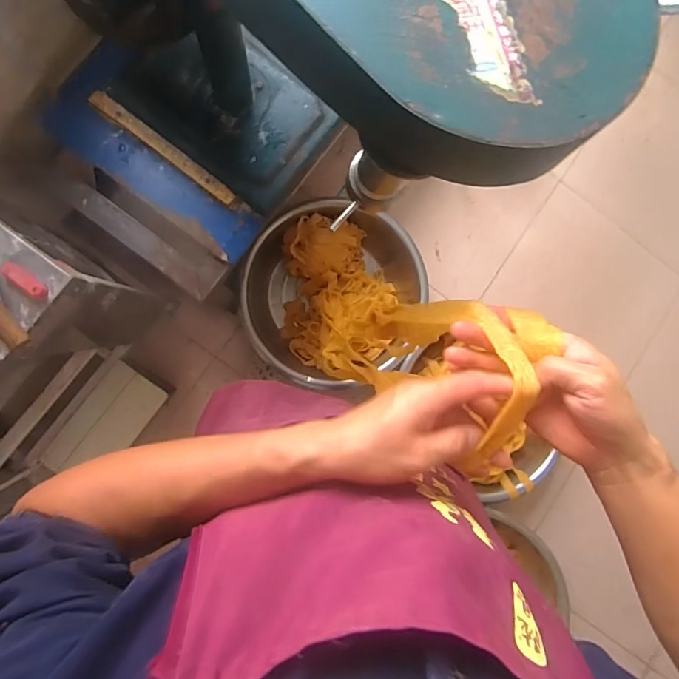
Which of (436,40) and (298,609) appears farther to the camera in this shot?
(436,40)

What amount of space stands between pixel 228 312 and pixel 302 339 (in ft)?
0.785

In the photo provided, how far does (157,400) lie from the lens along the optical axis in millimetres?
1335

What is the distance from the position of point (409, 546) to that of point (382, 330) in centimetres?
56.2

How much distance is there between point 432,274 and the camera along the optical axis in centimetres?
153.5

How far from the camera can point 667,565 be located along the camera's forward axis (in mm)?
370

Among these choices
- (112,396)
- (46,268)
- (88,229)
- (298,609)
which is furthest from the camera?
(112,396)

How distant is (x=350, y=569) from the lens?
0.271m

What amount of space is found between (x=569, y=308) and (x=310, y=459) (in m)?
1.597

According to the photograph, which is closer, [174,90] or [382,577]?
[382,577]

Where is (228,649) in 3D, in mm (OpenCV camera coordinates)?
(-52, 145, 233)

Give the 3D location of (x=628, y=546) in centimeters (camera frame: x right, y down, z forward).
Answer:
(23.6, 16.6, 39.2)

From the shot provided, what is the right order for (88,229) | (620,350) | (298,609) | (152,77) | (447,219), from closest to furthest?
(298,609)
(152,77)
(88,229)
(447,219)
(620,350)

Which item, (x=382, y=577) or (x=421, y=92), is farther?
(x=421, y=92)

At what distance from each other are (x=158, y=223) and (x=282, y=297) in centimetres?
56.9

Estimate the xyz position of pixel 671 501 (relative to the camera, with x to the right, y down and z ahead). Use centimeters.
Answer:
(25.2, 12.0, 36.0)

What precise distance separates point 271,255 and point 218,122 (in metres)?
0.543

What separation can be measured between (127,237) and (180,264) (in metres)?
0.120

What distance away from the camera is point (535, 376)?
0.358 metres

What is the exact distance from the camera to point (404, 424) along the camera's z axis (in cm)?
33.0

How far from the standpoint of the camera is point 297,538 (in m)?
0.307

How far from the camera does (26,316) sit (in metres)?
0.703

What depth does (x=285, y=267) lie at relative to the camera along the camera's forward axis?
145.7 cm
